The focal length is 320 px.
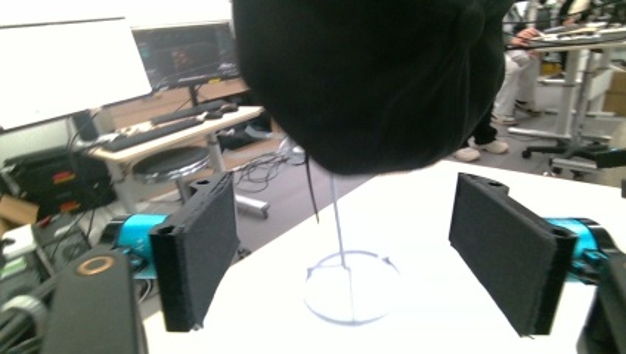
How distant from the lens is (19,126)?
1265 mm

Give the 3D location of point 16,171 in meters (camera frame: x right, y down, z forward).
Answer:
(-2.006, -0.036, 2.154)

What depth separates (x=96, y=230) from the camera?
2129mm

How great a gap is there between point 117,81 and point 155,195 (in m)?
1.273

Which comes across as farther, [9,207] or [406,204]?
[9,207]

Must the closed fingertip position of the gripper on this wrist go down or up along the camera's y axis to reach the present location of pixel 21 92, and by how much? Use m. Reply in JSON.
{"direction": "up", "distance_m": 0.341}

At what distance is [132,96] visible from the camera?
1.546 m

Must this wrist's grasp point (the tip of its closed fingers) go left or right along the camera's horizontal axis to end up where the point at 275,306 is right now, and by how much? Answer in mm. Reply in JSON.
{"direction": "left", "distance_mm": 59}

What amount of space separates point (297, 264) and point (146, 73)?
1605 mm

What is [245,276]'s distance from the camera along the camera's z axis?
479 millimetres

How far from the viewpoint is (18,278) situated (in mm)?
1094

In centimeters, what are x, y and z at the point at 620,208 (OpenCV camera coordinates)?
(48.7, 5.0, 50.4)

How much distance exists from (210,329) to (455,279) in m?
0.317

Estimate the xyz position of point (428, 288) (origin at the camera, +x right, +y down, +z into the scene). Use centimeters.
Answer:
(14.7, 14.2, 40.7)

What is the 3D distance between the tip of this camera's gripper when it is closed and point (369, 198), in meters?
0.544

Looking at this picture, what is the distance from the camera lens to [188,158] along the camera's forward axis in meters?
1.335

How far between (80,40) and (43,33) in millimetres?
121

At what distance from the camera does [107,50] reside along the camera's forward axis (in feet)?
4.721

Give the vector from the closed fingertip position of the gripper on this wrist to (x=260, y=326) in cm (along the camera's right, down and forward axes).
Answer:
(-7.4, 17.5, 27.5)

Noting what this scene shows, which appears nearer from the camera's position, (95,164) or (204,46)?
(204,46)

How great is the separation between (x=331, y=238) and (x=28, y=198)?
2.623 m

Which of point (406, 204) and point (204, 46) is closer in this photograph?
point (406, 204)

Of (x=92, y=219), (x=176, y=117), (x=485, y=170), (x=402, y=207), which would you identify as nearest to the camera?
(x=402, y=207)

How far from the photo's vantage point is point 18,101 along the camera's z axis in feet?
4.086

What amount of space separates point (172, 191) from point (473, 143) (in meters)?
2.493

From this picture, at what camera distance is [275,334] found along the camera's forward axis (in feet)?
1.229

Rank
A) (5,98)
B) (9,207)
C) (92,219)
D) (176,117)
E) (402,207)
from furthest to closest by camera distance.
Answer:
1. (92,219)
2. (9,207)
3. (176,117)
4. (5,98)
5. (402,207)
